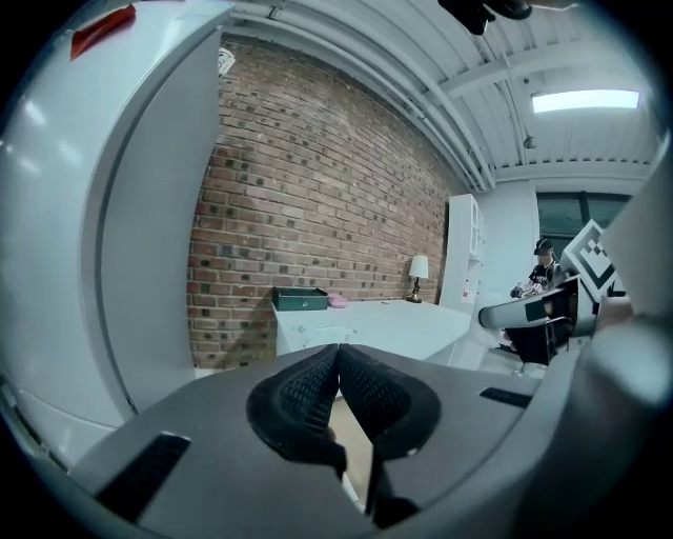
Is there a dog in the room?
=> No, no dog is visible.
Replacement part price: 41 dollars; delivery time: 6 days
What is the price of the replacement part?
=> 41 dollars
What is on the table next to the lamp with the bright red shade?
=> The lamp's shade is white, not red; a green box and a pink item share the table.
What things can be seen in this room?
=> Brick wall, white table, lamp, green box, white cabinets, person, black gripper
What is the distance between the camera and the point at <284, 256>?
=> 31.9 in
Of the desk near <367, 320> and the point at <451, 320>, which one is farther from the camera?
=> the point at <451, 320>
